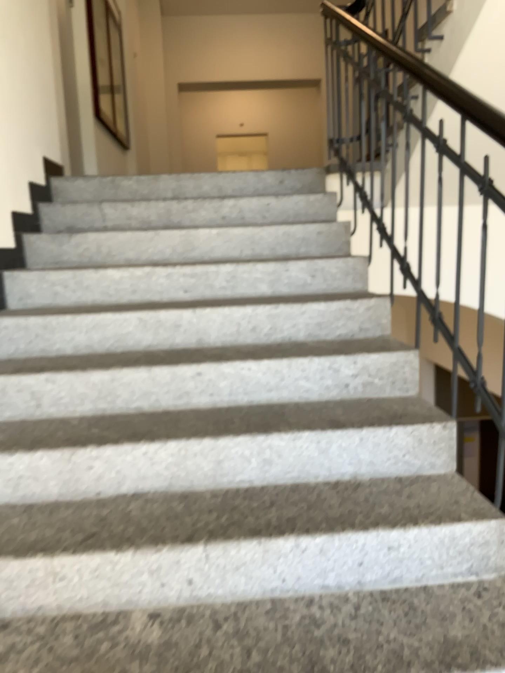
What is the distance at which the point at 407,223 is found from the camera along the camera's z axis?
209 centimetres

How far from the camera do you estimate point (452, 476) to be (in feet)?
5.22

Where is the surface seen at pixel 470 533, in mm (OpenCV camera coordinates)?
(553, 516, 1427)

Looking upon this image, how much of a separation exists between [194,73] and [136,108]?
66 centimetres

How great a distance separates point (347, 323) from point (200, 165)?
0.94 m

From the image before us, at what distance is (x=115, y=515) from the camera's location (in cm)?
152

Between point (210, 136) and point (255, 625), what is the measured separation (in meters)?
1.97

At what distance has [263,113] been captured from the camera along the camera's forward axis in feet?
9.00

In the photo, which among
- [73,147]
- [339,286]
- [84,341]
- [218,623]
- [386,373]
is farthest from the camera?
[73,147]

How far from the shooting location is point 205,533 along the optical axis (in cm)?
143

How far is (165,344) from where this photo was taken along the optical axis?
1.57 m

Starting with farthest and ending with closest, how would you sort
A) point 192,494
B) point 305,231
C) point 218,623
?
point 305,231, point 192,494, point 218,623

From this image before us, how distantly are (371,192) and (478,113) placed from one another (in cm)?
60

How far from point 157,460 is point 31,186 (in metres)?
1.11

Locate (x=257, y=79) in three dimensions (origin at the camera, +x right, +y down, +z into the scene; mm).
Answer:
(36, -1401, 3168)

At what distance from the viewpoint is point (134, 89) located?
287 centimetres

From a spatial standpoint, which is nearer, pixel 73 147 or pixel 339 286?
pixel 339 286

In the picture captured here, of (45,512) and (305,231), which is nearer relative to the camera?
(45,512)

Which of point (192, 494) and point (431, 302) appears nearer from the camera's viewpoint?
point (431, 302)

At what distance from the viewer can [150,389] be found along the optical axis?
1901mm

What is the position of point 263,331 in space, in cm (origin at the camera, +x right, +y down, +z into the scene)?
(4, 1, 188)

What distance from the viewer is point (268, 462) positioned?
1.62 m

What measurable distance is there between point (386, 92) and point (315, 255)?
0.73 meters
